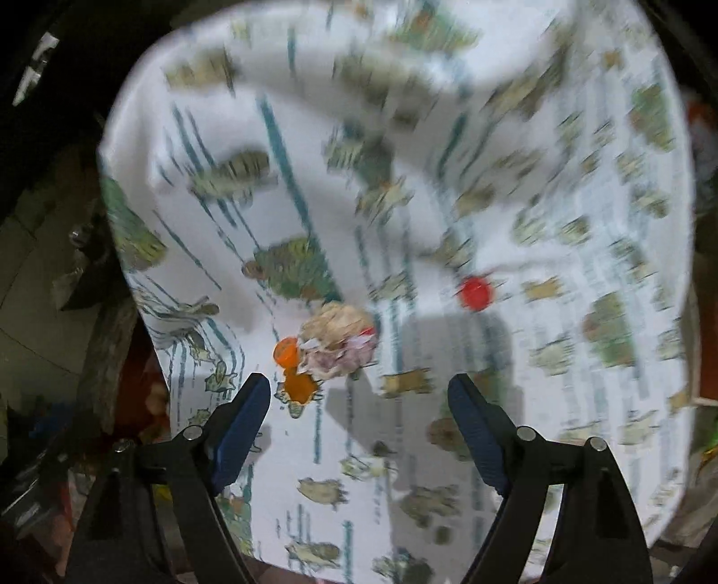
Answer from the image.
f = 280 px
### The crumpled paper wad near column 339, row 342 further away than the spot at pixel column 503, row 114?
Yes

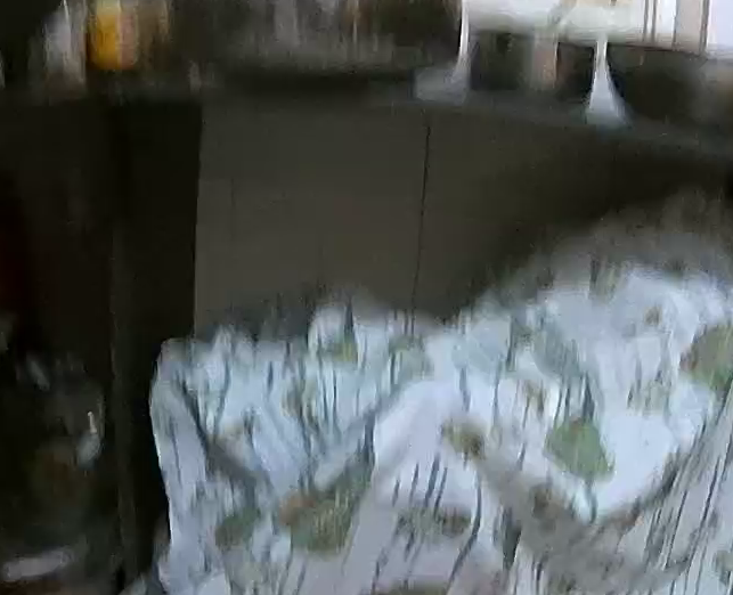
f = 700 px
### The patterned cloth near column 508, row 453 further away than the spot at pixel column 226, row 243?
No

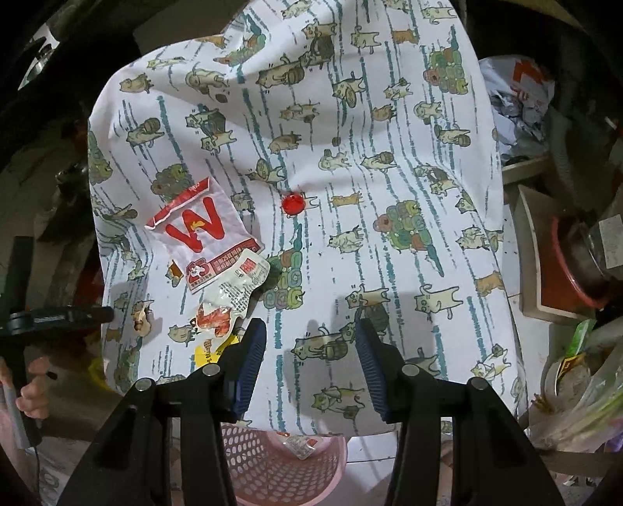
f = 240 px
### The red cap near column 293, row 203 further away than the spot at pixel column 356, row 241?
Yes

